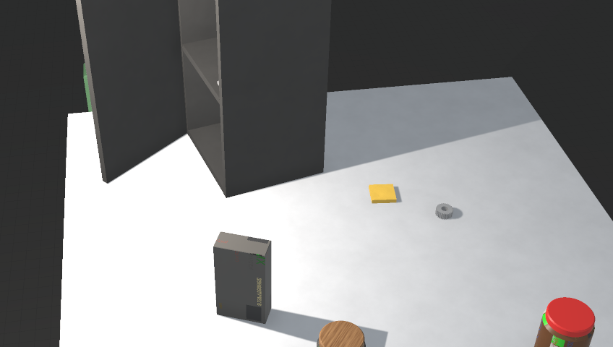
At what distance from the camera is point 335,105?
2059 mm

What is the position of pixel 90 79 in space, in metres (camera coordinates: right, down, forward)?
(-0.404, -0.175, 1.659)

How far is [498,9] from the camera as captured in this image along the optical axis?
170.29 inches

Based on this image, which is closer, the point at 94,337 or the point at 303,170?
the point at 94,337

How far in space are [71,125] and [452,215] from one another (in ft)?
2.819

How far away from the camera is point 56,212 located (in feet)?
10.012

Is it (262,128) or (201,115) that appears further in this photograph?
(201,115)

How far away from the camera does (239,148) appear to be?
1.726 metres

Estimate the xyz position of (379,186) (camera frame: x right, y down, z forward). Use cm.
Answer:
(14.9, 2.6, 181.4)

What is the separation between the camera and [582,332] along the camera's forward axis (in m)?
1.381

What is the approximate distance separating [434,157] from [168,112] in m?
0.575

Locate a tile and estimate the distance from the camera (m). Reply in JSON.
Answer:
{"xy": [382, 193], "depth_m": 1.796}

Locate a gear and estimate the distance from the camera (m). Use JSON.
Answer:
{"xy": [444, 211], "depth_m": 1.748}

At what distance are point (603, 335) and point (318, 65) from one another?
707 mm

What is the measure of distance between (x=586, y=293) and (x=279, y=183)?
636mm

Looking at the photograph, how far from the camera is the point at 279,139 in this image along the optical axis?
1.755 meters

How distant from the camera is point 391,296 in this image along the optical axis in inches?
62.22

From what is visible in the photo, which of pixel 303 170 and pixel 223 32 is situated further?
pixel 303 170

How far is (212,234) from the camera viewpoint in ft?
5.572
